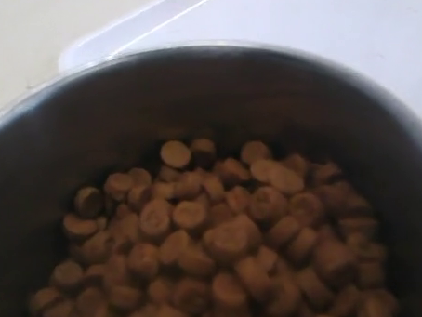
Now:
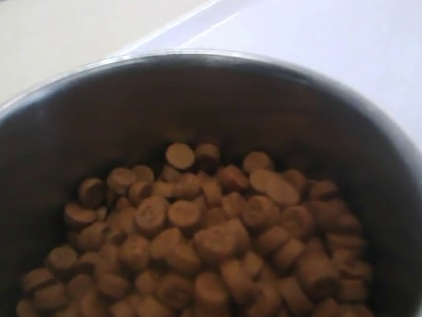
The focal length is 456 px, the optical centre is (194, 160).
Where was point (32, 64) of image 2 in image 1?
[2, 53]
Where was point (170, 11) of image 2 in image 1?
out of view
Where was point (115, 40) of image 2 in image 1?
[89, 28]
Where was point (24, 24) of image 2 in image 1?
out of view
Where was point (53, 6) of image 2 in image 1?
out of view
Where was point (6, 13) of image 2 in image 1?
out of view
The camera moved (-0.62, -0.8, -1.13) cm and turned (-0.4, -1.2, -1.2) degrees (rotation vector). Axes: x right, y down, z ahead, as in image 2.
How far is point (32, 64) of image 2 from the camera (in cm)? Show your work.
Match in image 1: (2, 53)
Lens distortion: small
Corrected for the turn = (2, 53) rotated by (0.4, 1.2, 1.2) degrees = (15, 47)
Shift in x = 15 - 32 = -17 px
Pixels from centre = 15 - 194 = -179 px
Depth = (focal length * move right - pixels from centre * move ahead) / shift = (456 * (-0.62) - (-179) * (-1.13)) / (-17) = (-282.72 - 202.27) / (-17) = -484.99 / (-17) = 28.5 cm
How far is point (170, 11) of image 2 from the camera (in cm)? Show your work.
Match in image 1: out of view, so can't triangulate
Depth: about 32.3 cm
